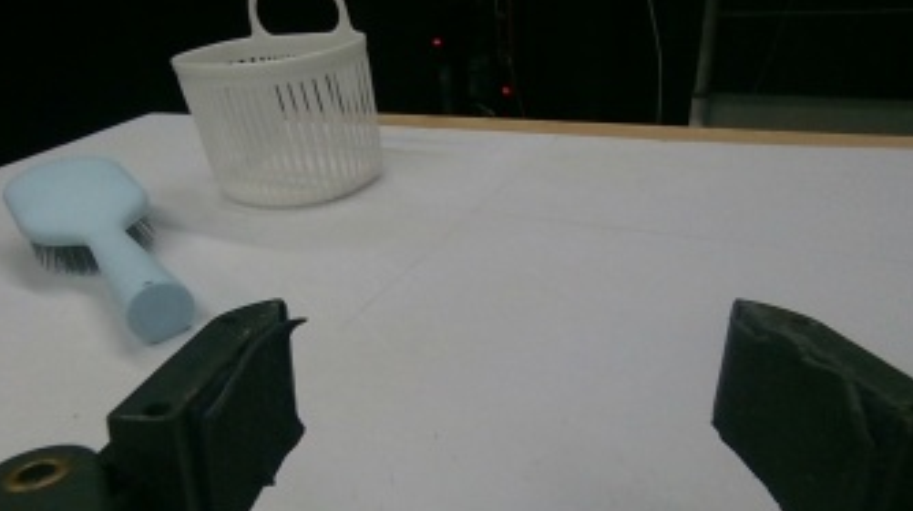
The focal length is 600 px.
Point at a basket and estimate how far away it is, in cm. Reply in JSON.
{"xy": [277, 88], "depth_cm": 35.0}
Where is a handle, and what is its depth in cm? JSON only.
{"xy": [154, 299], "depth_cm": 26.7}
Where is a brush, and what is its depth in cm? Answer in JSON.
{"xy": [75, 198], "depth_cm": 35.1}
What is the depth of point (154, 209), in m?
0.431
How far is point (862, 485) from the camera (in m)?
0.069
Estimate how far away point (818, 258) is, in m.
0.280
